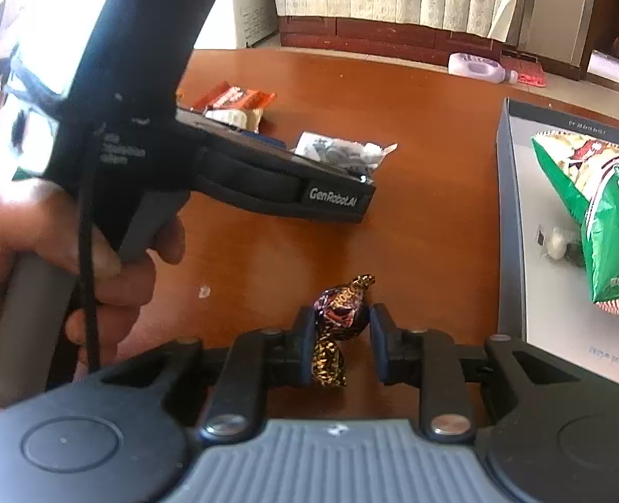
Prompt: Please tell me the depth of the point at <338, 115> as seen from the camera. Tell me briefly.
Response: Close to 33.8 cm.

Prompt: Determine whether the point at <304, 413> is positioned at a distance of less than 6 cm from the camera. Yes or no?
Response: No.

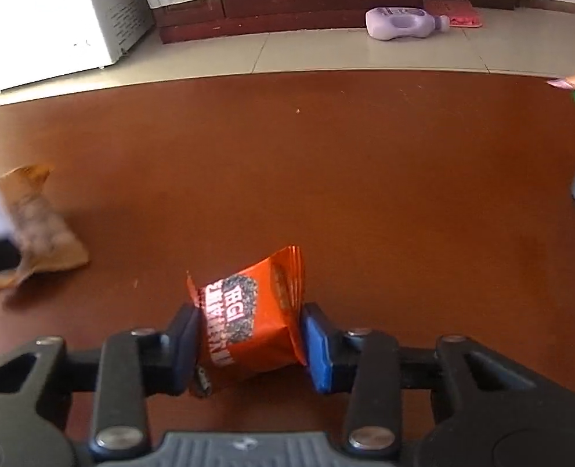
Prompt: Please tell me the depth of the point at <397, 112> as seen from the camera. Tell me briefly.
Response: Close to 29.1 cm.

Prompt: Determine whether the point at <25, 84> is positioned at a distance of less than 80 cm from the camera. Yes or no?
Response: No.

